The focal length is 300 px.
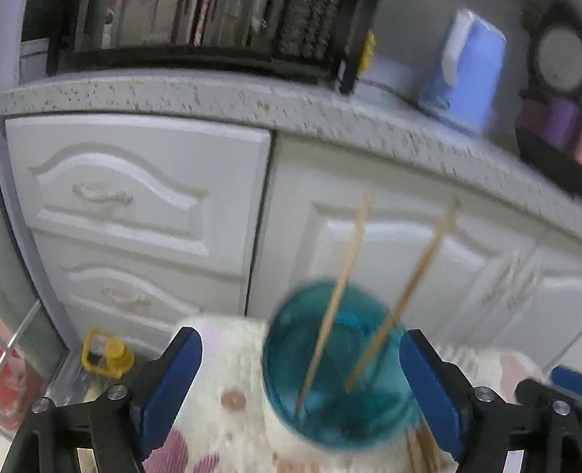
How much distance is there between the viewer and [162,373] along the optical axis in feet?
0.259

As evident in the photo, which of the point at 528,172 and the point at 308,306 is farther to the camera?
the point at 528,172

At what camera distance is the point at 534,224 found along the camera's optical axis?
34.5cm

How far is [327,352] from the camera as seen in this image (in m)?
0.231

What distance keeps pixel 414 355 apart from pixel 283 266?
0.338 meters

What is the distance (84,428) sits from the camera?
0.175 feet

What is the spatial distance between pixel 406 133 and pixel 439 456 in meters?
0.353

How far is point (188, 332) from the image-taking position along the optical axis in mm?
105

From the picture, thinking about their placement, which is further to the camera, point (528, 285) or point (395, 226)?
point (528, 285)

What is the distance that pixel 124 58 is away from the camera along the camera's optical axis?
1.145ft

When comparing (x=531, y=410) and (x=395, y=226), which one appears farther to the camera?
(x=395, y=226)

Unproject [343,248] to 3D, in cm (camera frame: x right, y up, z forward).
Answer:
(7.2, -1.6, 40.2)

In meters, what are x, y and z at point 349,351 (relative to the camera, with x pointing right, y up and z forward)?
(0.048, -0.095, 0.232)

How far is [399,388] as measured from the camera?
193 millimetres

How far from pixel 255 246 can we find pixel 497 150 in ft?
1.696

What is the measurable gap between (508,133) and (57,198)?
1.030 m

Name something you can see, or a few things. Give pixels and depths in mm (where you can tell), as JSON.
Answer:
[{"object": "kettle", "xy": [464, 68], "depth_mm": 425}, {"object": "white cabinets", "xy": [136, 194], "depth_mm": 353}, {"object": "teal cup", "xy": [339, 373]}]

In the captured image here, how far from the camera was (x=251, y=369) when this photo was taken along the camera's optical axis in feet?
0.968
